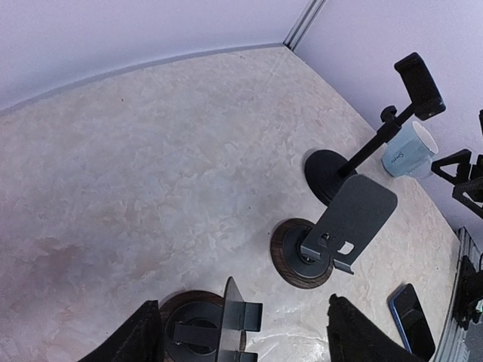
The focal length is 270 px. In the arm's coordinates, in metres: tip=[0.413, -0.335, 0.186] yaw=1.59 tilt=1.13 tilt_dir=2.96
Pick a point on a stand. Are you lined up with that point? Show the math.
Stand: at (306, 249)
Going straight down, the gripper lands at: (187, 331)
Gap right in the image ≈ 0.116 m
Gap up in the image ≈ 0.083 m
Image right, in the arm's axes = (cos(yaw), sin(yaw)) = (cos(1.59), sin(1.59)) = (-0.019, 1.000)
Image up, in the arm's axes = (-sin(yaw), cos(yaw)) = (-1.000, -0.019)
Move = gap right * image right + gap up * image up = 0.116 * (-0.019, 1.000) + 0.083 * (-1.000, -0.019) = (-0.085, 0.114) m
New position = tip + move = (0.413, -0.335) + (-0.085, 0.114) = (0.328, -0.221) m
Length of the move = sqrt((-0.085)^2 + 0.114^2) = 0.142 m
Lined up (within 0.02 m)? 0.142 >= 0.02, so no
